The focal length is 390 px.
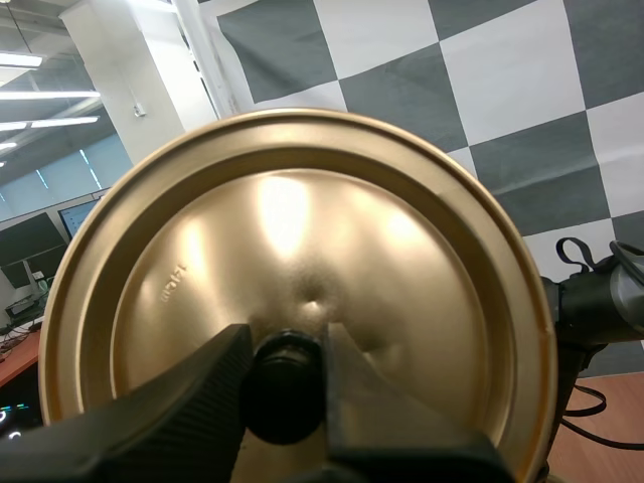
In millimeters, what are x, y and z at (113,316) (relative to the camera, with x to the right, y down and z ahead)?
(-83, 29, 150)

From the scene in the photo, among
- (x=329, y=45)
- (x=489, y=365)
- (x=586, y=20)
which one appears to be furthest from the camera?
(x=329, y=45)

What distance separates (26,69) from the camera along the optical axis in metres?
4.25

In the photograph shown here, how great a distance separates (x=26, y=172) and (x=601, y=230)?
5772 mm

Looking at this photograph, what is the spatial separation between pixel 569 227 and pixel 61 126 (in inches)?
212.19

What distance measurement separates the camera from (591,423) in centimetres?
52.4

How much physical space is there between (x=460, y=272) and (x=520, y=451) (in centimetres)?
6.4

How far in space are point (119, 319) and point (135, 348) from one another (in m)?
0.01

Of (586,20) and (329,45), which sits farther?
(329,45)

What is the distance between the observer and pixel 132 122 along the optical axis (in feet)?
14.33

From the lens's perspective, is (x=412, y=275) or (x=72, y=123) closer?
(x=412, y=275)

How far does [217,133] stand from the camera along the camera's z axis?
0.493 ft

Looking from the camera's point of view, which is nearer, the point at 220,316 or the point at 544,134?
the point at 220,316

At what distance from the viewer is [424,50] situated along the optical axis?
0.58 m

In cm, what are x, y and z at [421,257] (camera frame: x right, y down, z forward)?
(3.4, 0.6, 14.5)

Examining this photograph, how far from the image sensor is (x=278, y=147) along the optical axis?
14.9 centimetres

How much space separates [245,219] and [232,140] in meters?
0.03

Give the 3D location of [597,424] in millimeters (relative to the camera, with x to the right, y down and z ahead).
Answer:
(359, 246, 519)

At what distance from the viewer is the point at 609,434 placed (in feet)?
1.65

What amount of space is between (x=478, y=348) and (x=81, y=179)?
548.1 cm

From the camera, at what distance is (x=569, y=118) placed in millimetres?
538

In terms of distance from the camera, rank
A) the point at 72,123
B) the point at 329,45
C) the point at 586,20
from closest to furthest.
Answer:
1. the point at 586,20
2. the point at 329,45
3. the point at 72,123

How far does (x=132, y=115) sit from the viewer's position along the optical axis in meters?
4.34
